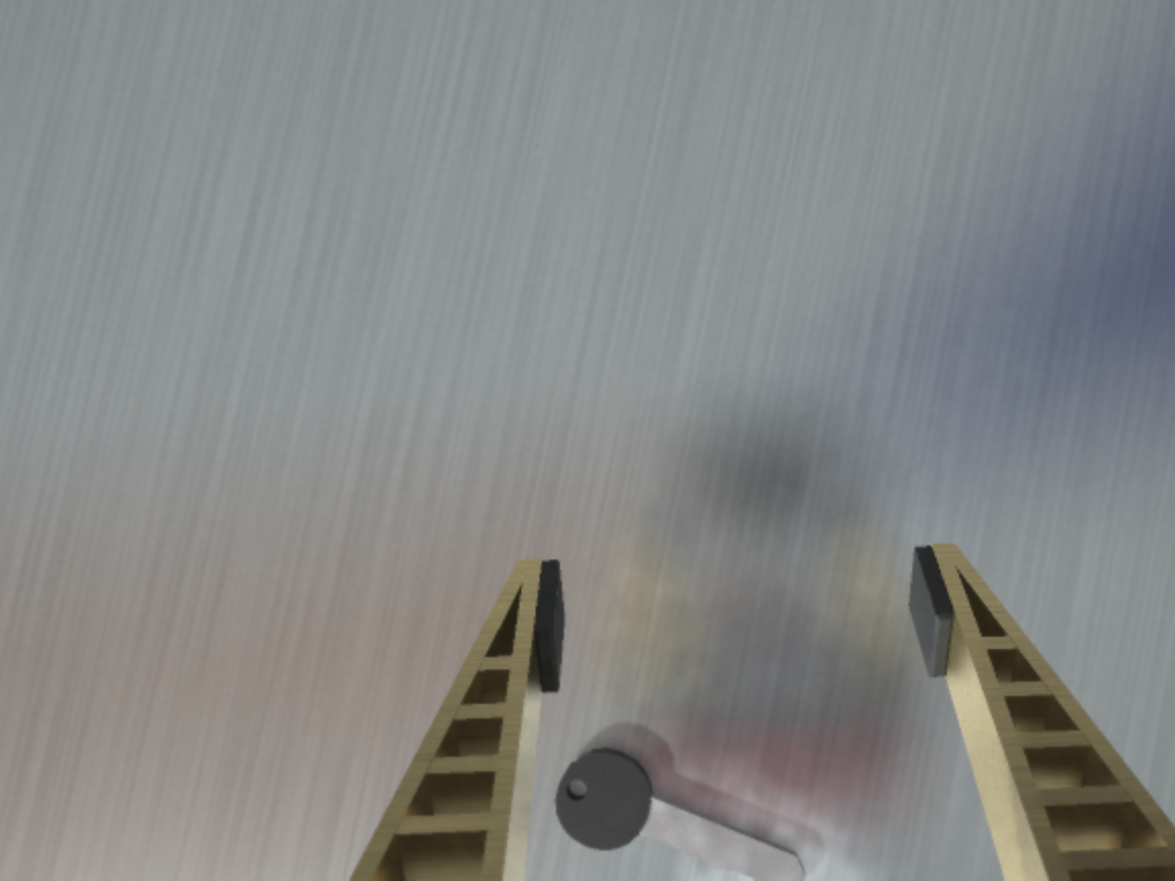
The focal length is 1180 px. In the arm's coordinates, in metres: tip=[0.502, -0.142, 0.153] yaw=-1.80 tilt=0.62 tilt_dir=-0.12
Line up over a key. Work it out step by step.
Key: pixel (644, 812)
Going straight down, the gripper lands at: (746, 546)
Gap right in the picture ≈ -0.022 m
Gap up in the picture ≈ -0.050 m
Picture right, in the arm's axes = (cos(yaw), sin(yaw)) = (cos(-1.80), sin(-1.80)) = (-0.227, -0.974)
Picture up, in the arm's axes = (-sin(yaw), cos(yaw)) = (0.974, -0.227)
Move = gap right × picture right + gap up × picture up = -0.022 × (-0.227, -0.974) + (-0.050) × (0.974, -0.227) = (-0.044, 0.033) m
New position = tip + move = (0.502, -0.142) + (-0.044, 0.033) = (0.458, -0.109) m
Length of the move = √((-0.044)² + 0.033²) = 0.055 m
Lined up already (within 0.02 m)? 0.055 ≥ 0.02, so no
